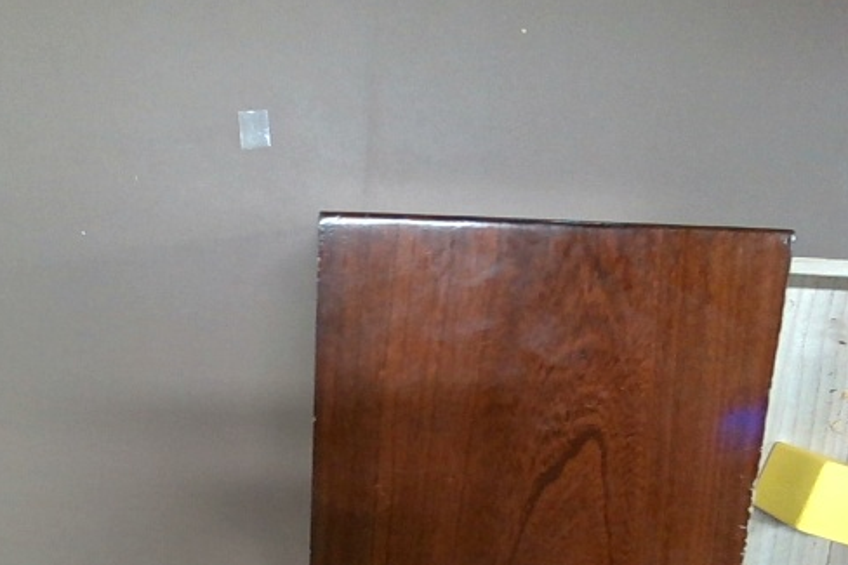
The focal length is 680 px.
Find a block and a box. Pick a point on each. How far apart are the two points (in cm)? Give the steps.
Block: pixel (819, 492), depth ≈ 43.1 cm
Box: pixel (549, 475), depth ≈ 38.2 cm
Gap across the image ≈ 19.2 cm
Depth gap = 43.1 − 38.2 = 4.9 cm
Distance = √(gap across the image² + depth gap²) = √(19.2² + 4.9²) = 19.8 cm
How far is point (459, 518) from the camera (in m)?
0.386
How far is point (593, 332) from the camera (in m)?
0.367
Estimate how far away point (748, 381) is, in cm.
37.3
